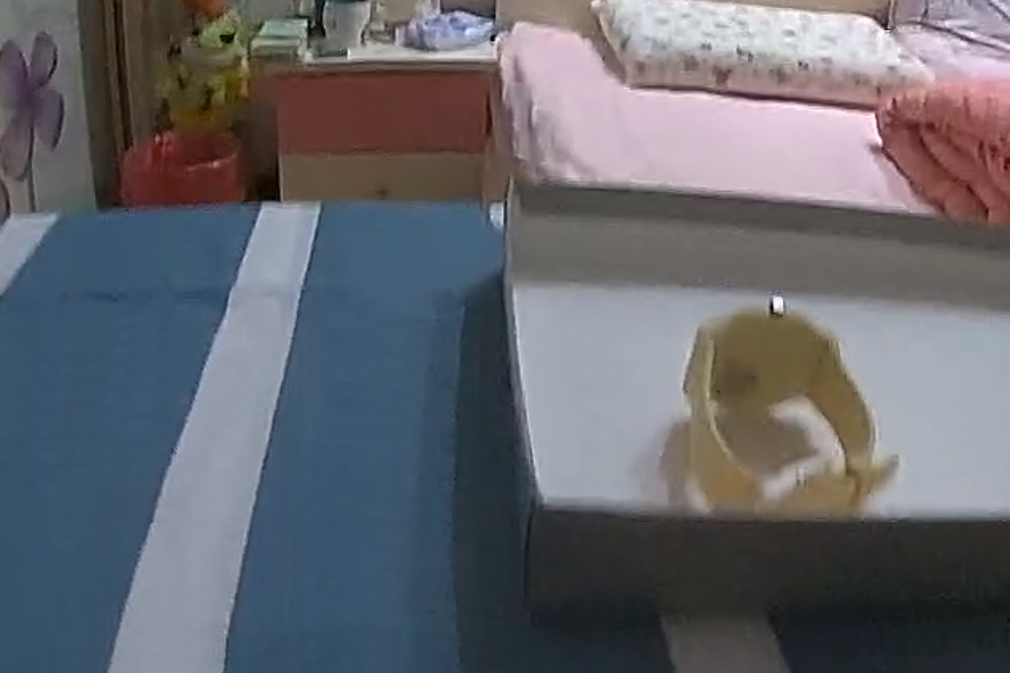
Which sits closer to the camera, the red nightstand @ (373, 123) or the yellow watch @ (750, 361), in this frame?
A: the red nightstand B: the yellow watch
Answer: B: the yellow watch
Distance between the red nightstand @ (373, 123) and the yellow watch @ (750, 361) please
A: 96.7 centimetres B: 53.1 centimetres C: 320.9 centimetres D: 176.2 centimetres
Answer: D: 176.2 centimetres
